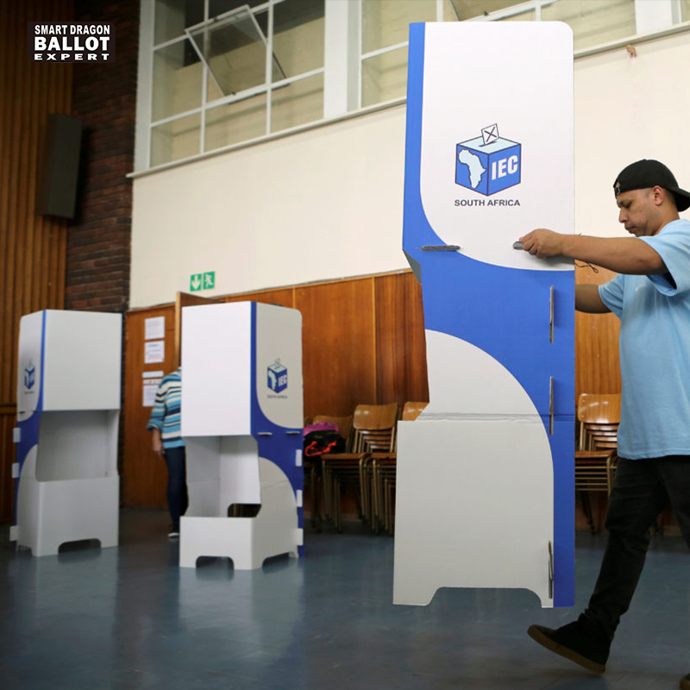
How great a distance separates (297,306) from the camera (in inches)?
267

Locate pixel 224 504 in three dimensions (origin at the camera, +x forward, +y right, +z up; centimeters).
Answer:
(482, -78, -103)

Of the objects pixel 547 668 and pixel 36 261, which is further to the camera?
pixel 36 261

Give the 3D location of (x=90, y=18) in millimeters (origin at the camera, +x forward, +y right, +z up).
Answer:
(8359, -2867, 3673)

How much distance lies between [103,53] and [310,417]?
482cm

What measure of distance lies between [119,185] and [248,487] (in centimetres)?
456

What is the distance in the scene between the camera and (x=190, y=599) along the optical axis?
3.39 metres

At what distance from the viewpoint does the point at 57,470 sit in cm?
530

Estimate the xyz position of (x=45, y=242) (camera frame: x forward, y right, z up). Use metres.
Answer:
(7.80, -3.15, 1.07)

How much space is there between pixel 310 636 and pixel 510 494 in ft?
3.98

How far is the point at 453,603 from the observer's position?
10.6 feet

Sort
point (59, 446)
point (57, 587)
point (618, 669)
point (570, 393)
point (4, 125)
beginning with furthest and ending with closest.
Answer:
point (4, 125) → point (59, 446) → point (57, 587) → point (618, 669) → point (570, 393)

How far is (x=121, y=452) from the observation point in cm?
783

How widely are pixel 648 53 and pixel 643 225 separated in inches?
157

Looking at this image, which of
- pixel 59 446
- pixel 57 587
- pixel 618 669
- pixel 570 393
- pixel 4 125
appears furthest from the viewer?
pixel 4 125

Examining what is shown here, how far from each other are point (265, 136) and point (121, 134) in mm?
1905

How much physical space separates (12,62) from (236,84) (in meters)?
2.21

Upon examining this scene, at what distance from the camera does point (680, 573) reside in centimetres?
378

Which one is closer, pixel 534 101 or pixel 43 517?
pixel 534 101

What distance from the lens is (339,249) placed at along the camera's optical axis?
6637mm

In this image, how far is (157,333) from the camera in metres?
7.64

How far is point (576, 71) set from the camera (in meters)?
5.76

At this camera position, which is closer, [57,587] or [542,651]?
[542,651]
